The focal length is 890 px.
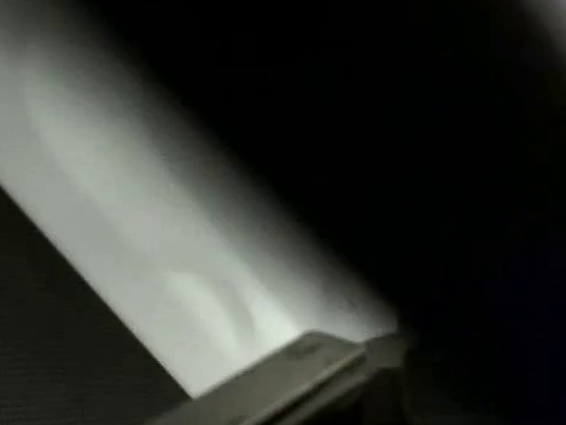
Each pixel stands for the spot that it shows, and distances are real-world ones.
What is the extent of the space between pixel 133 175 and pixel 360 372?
12.7 cm

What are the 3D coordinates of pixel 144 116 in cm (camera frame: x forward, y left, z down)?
(22.4, 3.5, -2.4)

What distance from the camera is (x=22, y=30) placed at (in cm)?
21.9

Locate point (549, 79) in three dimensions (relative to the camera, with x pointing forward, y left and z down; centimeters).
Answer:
(19.8, -6.0, -3.0)

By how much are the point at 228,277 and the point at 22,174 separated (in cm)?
6.2

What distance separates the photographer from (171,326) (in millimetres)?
256

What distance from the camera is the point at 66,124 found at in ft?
0.750

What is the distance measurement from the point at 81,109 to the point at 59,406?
0.295ft

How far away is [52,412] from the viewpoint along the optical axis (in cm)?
25.6

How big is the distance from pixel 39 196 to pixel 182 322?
0.176ft

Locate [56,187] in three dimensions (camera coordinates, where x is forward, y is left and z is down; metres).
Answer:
(0.239, 0.061, -0.007)

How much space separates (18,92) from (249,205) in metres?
0.065

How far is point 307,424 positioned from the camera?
111mm

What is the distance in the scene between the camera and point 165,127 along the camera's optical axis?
0.224 metres

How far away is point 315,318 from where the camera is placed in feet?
0.797

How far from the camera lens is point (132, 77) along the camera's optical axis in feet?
0.721

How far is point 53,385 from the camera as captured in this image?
0.259m

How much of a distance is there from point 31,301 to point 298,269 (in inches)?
3.26
